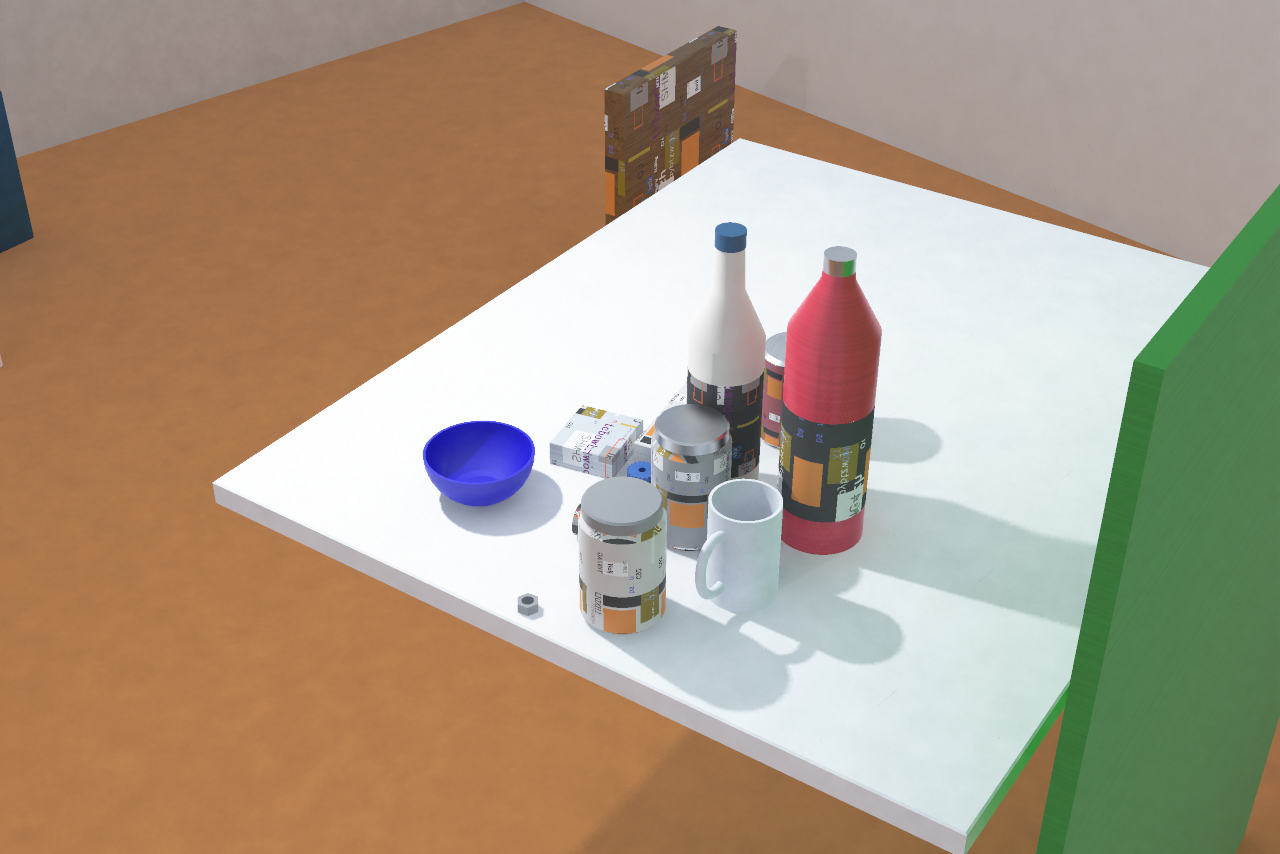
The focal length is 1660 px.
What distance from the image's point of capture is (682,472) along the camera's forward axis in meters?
1.584

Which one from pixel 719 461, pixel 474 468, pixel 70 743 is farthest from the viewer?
pixel 70 743

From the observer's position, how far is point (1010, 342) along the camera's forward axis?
1.977m

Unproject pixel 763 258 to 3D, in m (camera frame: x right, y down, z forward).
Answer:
(0.160, -0.218, 2.151)

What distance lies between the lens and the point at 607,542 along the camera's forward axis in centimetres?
147.5

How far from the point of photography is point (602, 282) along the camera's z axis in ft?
6.878

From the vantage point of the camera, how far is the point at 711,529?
5.040 ft

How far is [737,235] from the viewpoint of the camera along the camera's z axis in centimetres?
155.2

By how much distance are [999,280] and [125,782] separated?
1.564 meters

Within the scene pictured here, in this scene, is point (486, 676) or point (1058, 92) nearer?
point (486, 676)

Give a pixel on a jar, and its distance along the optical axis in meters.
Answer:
(689, 468), 1.580 meters

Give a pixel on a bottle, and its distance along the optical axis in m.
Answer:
(730,352), 1.595 m

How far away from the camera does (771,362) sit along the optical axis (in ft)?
5.696

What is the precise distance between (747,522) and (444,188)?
3.052m

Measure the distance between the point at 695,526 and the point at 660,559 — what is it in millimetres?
119

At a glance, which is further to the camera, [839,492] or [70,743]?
[70,743]

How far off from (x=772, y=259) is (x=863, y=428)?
0.620m

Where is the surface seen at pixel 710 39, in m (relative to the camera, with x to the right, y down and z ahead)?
(0.161, -0.884, 3.790)

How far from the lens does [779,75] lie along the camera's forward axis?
4860mm
